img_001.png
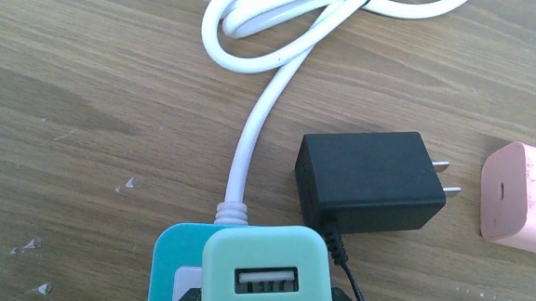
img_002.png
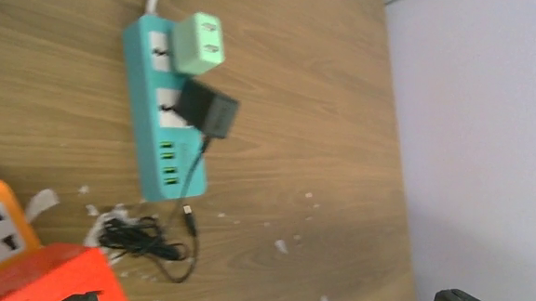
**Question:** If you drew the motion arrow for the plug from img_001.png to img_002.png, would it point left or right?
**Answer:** left

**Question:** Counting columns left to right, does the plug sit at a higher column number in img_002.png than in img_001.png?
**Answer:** no

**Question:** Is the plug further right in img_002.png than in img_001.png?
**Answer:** no

